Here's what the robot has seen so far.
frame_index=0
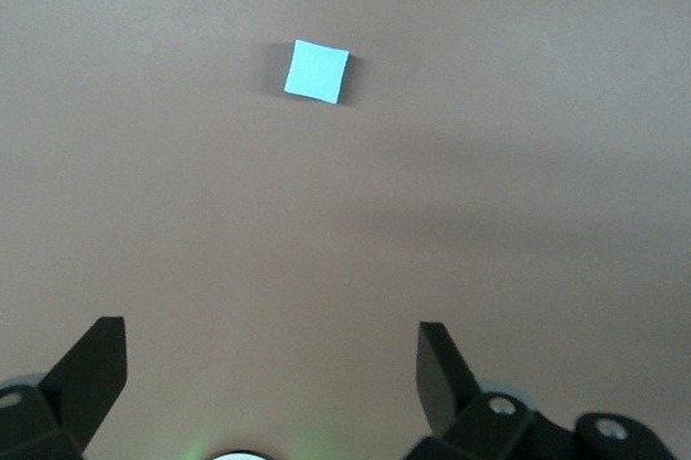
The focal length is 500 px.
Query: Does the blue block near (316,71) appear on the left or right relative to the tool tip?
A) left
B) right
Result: B
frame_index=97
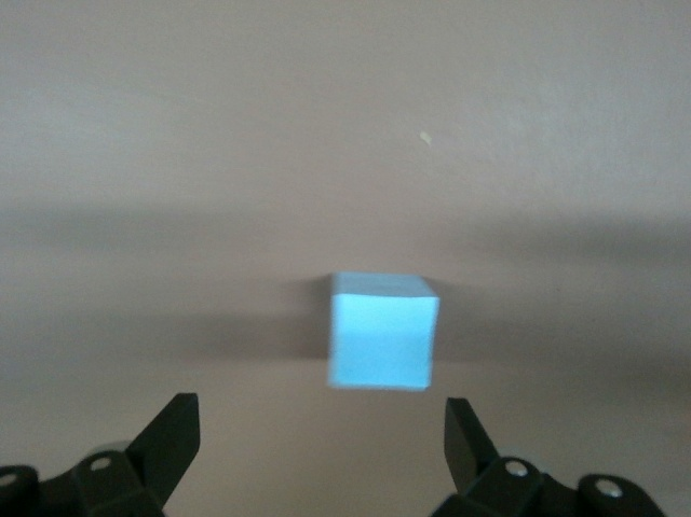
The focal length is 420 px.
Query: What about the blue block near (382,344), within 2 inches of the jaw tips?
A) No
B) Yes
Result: A
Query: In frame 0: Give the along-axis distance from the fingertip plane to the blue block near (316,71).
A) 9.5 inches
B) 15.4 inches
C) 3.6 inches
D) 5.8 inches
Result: B
